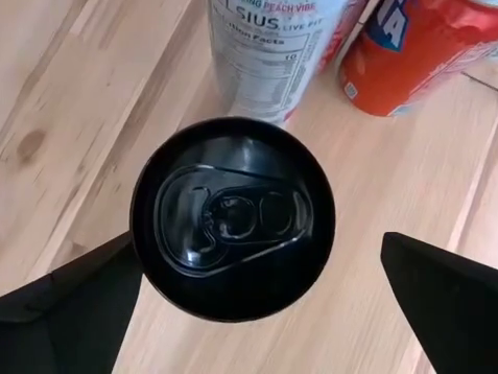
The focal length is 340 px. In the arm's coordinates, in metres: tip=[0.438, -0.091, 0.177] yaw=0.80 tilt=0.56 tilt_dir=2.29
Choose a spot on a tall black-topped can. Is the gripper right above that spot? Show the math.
Tall black-topped can: at (233, 216)
Where the gripper would land: (273, 244)
Error right in the picture ~ -0.013 m
Error up in the picture ~ 0.008 m
Picture right, in the arm's axes = (cos(yaw), sin(yaw)) = (cos(0.80), sin(0.80)) = (0.697, 0.717)
Picture up, in the arm's axes = (-sin(yaw), cos(yaw)) = (-0.717, 0.697)
Move = error right * picture right + error up * picture up = -0.013 * (0.697, 0.717) + 0.008 * (-0.717, 0.697) = (-0.015, -0.004) m
New position = tip + move = (0.438, -0.091) + (-0.015, -0.004) = (0.423, -0.095) m
Distance to move = sqrt((-0.015)**2 + (-0.004)**2) = 0.016 m
Lined up (within 0.02 m)? 0.016 < 0.02, so yes
